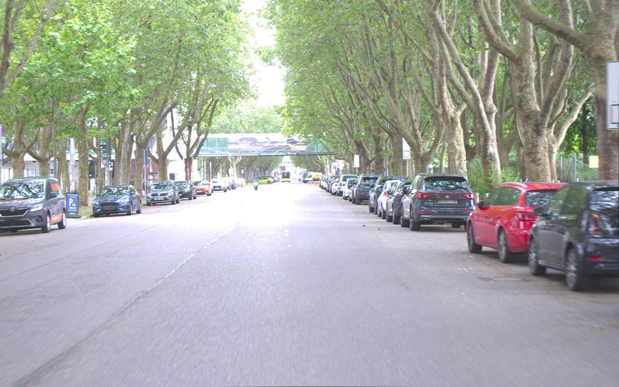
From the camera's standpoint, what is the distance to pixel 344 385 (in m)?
8.08

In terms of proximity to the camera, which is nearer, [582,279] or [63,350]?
[63,350]

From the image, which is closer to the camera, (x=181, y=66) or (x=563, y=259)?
(x=563, y=259)

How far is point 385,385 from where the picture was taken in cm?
804

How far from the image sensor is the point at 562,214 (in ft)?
53.5

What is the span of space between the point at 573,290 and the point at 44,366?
8.30 m

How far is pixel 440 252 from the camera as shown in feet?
73.1

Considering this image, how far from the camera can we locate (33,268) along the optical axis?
19.9 metres

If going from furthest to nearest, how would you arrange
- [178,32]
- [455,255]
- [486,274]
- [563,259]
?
[178,32] → [455,255] → [486,274] → [563,259]

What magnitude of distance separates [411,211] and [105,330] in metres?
23.5

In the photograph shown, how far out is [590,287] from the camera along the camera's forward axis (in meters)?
14.5

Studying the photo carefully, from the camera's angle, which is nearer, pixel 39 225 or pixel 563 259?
pixel 563 259

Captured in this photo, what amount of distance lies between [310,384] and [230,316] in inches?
167

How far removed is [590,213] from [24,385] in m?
8.71

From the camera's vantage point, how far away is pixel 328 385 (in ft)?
26.5

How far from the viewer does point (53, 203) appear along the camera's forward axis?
34.1 m

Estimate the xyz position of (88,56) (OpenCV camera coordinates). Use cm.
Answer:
(-1087, -659, 5493)

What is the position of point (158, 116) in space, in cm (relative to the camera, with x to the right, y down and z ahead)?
(-1068, -522, 7904)

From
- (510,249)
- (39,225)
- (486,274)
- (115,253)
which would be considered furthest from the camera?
(39,225)

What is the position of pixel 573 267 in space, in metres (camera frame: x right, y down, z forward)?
(3.66, 1.07, 15.22)

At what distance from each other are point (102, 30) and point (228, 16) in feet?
84.1

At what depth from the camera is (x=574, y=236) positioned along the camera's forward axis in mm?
14643

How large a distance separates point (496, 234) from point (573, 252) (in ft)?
18.0
